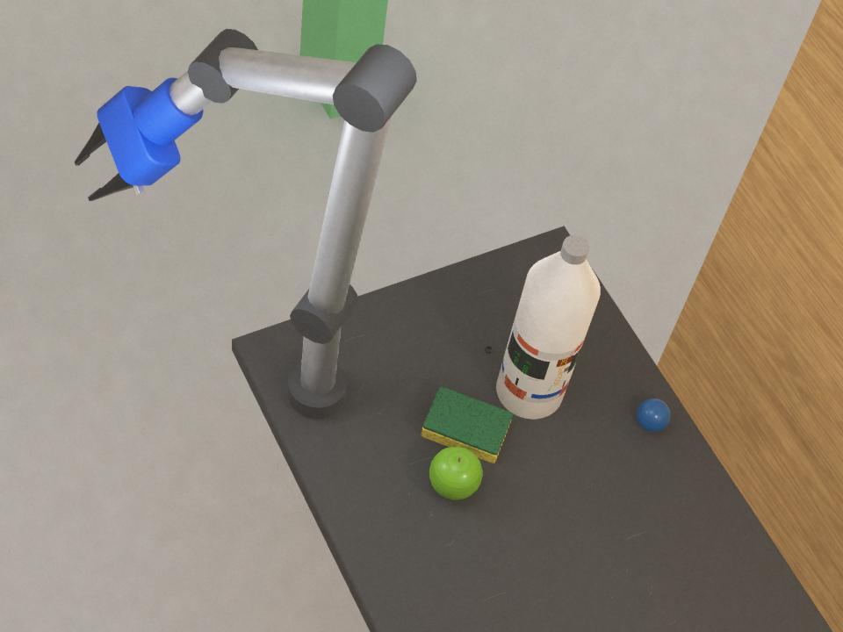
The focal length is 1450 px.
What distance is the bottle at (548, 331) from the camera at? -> ~1.69 metres
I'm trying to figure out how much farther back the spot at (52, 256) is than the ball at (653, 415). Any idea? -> ~1.07 metres
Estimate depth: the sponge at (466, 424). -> ~1.81 metres
